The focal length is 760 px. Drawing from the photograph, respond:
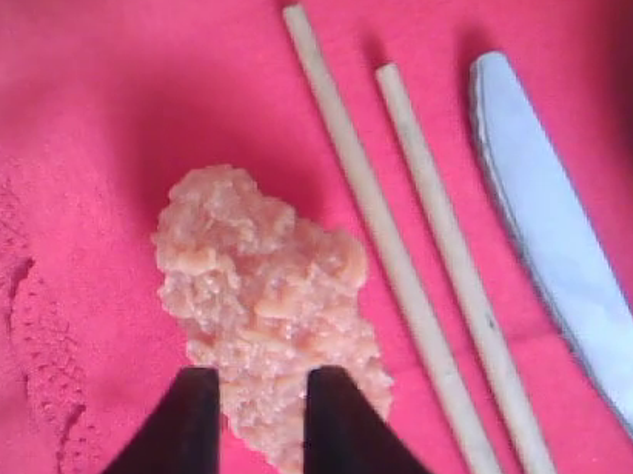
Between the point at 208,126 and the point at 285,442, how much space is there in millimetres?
70

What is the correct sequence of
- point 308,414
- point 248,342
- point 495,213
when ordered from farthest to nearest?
point 495,213 → point 248,342 → point 308,414

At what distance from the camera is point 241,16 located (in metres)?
0.164

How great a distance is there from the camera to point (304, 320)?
155 mm

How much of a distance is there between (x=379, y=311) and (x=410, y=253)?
15 mm

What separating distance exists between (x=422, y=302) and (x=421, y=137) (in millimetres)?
37

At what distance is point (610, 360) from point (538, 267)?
27mm

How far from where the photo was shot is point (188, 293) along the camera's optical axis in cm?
15.6

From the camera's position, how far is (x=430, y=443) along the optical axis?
0.181 metres

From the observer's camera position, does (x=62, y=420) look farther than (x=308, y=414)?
Yes

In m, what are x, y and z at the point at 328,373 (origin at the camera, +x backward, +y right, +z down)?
(-0.115, 0.002, 0.020)

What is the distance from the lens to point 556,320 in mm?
180

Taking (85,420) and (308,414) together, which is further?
(85,420)

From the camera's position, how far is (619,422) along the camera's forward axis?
0.184 metres

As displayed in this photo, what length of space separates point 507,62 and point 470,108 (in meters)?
0.013

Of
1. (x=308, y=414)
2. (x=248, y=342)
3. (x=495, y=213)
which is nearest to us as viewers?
(x=308, y=414)

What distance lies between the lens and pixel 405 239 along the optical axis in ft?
0.574

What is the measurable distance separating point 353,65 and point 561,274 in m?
0.067

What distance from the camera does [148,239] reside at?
0.169 m

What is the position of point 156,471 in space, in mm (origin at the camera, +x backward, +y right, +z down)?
(-84, -18, 26)

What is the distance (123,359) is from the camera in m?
0.173

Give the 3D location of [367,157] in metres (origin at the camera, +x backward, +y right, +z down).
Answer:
(-0.170, 0.011, -0.018)

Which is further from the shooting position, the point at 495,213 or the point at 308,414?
the point at 495,213
